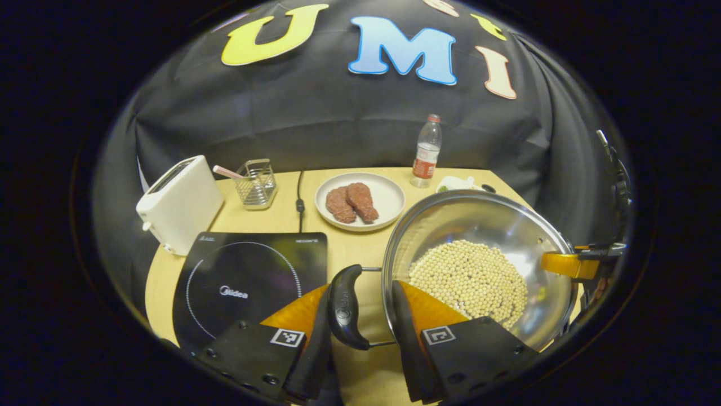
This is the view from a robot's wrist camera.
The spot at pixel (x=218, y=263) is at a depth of 0.22m.
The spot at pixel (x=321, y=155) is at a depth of 0.55m.
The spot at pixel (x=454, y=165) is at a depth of 0.61m.
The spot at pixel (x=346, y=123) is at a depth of 0.49m.
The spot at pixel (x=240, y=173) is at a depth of 0.37m.
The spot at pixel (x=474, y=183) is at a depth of 0.52m.
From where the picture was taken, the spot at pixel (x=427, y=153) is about 0.43m away.
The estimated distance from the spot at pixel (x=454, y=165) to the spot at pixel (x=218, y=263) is 0.77m.
